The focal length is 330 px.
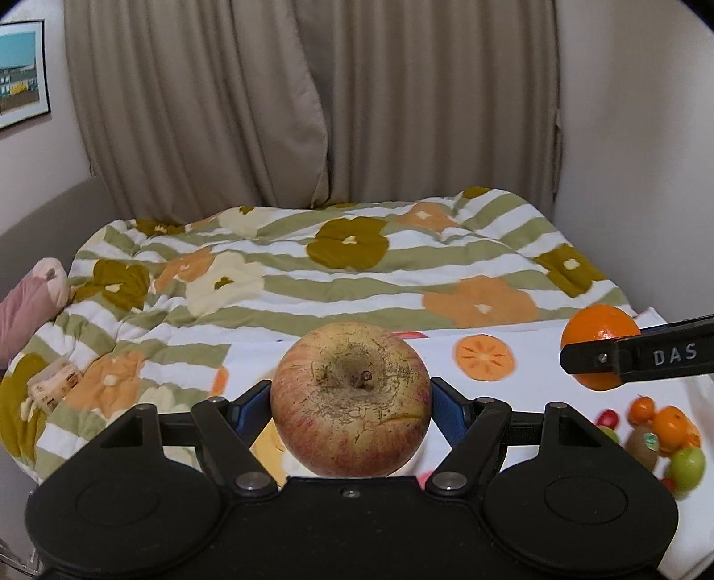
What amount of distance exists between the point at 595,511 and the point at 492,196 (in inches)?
48.58

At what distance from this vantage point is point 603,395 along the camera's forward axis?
1.075 ft

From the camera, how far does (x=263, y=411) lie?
0.408 feet

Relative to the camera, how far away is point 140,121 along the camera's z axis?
1.060 metres

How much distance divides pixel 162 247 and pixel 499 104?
1480 millimetres

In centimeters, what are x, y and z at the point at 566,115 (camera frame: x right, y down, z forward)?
(90.9, -81.8, 101.0)

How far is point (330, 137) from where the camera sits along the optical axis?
1.147 meters

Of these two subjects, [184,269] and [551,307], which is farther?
[184,269]

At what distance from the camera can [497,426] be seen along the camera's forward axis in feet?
0.270

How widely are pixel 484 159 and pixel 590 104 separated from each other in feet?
1.828

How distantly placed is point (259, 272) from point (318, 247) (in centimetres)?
20.7

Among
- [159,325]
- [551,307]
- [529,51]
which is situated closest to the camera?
[551,307]

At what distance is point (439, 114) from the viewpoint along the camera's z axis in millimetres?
1146

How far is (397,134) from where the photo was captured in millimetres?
1212

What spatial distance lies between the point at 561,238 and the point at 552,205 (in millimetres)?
488

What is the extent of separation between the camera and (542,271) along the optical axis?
0.837 m

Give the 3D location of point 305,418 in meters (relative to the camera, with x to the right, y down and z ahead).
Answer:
(-0.017, 0.039, 0.115)

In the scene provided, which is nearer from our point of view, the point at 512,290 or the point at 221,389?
the point at 221,389

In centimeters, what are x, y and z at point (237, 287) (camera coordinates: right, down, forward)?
(-32.3, -6.2, 89.9)

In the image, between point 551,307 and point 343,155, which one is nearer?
point 551,307

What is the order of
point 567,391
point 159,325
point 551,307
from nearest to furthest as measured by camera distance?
point 567,391 → point 551,307 → point 159,325

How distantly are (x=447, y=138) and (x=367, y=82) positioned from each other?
400mm

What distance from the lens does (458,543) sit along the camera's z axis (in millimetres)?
44
